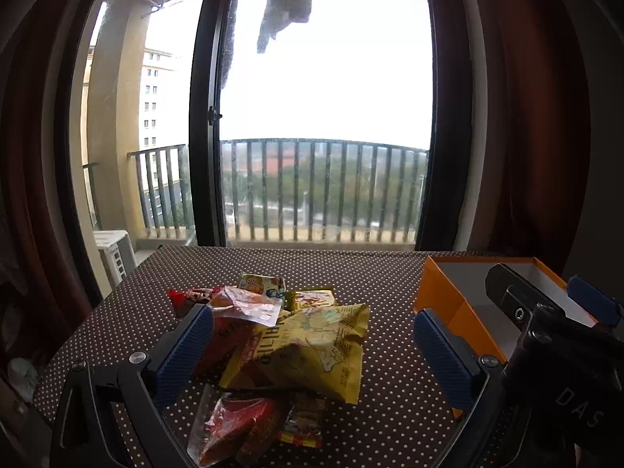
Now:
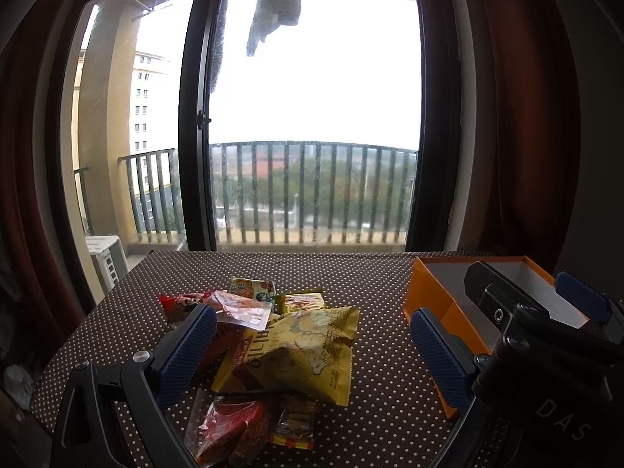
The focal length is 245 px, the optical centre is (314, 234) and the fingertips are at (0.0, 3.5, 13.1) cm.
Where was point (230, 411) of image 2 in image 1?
[237, 408]
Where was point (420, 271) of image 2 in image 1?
[431, 270]
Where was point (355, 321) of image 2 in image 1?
[365, 318]
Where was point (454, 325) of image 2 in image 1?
[462, 326]
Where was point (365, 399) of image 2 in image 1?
[374, 398]
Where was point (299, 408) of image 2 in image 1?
[307, 406]
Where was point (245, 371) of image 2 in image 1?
[254, 367]
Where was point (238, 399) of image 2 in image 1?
[246, 395]
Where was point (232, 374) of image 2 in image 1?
[240, 371]
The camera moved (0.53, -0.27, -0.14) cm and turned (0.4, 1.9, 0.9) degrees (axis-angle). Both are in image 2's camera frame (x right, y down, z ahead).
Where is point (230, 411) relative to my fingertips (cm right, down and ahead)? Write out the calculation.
In image 1: (237, 408)
Lens distortion: too large to triangulate
Depth by eye ≈ 20.5 cm
Right of the camera ≈ -9.3 cm
Down from the camera ≈ 19.4 cm
Offset = (right, down, depth) − fingertips = (-9.3, 19.4, 20.5) − (0.0, 3.5, 13.1) = (-9.3, 15.9, 7.4) cm
Between the fingers? no
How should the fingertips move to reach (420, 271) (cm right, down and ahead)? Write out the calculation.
In image 1: (431, 270)
Lens distortion: small
Corrected for the turn = (431, 270) rotated by (-0.4, -1.9, -0.9) degrees = (422, 269)
Disparity in x = 422 − 420 = 2 px, too small to triangulate
Depth by eye ≈ 32.7 cm
Right of the camera ≈ 15.2 cm
Down from the camera ≈ 5.3 cm
Offset = (right, down, depth) − fingertips = (15.2, 5.3, 32.7) − (0.0, 3.5, 13.1) = (15.2, 1.8, 19.6) cm
Between the fingers? no
